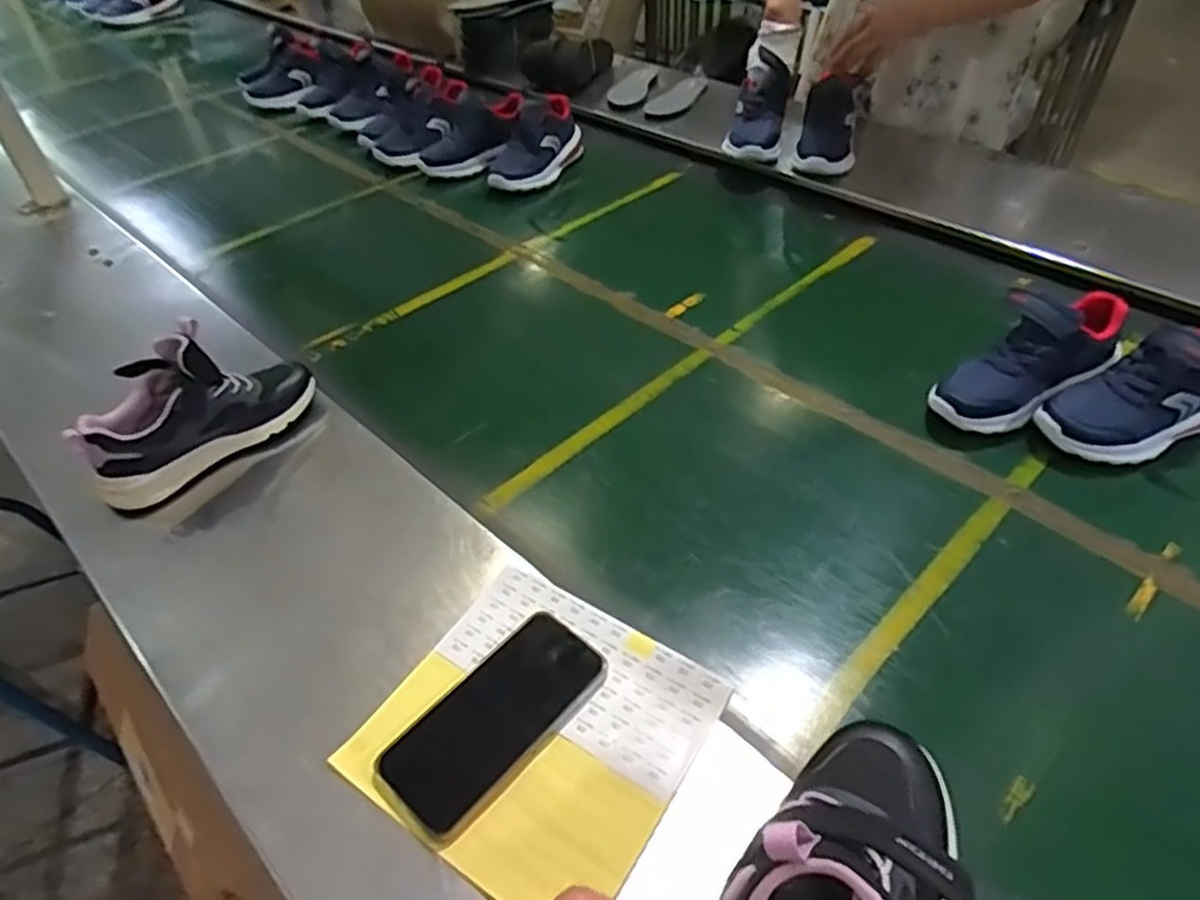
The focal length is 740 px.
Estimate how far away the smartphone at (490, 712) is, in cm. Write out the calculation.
Edges: (403, 806), (580, 637)
Real size parallel to the image plane ≈ 17.4 cm
Apparent size = √((580 - 403)² + (806 - 637)²) = 245 px
Depth = focal length × real size / apparent size = 740 × 17.4 / 245 = 52.6 cm
